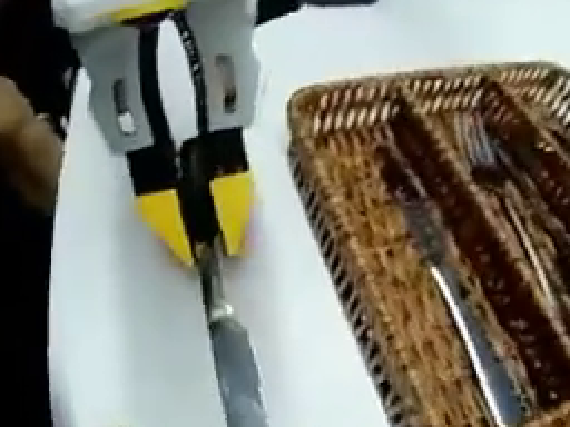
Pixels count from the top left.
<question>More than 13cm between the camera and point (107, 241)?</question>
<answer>yes</answer>
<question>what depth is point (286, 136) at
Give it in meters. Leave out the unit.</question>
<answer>0.37</answer>
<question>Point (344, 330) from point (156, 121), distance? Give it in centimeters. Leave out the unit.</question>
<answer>15</answer>
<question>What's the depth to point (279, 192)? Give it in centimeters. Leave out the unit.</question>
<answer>33</answer>
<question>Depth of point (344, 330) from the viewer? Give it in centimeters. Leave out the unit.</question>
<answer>26</answer>
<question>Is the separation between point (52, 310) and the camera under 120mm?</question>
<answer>no</answer>
